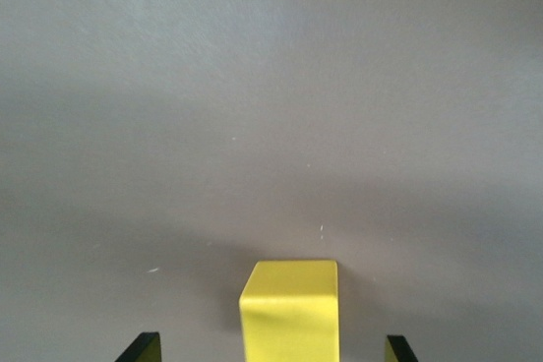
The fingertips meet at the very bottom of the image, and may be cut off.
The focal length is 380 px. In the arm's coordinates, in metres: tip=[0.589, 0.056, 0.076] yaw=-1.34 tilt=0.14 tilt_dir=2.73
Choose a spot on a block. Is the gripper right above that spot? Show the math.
Block: at (289, 298)
Spot straight below the gripper: (284, 312)
Gap right in the image ~ 0.003 m
Gap up in the image ~ 0.007 m
Image right, in the arm's axes = (cos(yaw), sin(yaw)) = (cos(-1.34), sin(-1.34)) = (0.229, -0.973)
Image up, in the arm's axes = (-sin(yaw), cos(yaw)) = (0.973, 0.229)
Move = gap right * image right + gap up * image up = 0.003 * (0.229, -0.973) + 0.007 * (0.973, 0.229) = (0.007, -0.001) m
Goal = tip + move = (0.589, 0.056) + (0.007, -0.001) = (0.596, 0.055) m
Length of the move = sqrt(0.007**2 + (-0.001)**2) = 0.007 m
Lined up (within 0.02 m)? 0.007 < 0.02, so yes
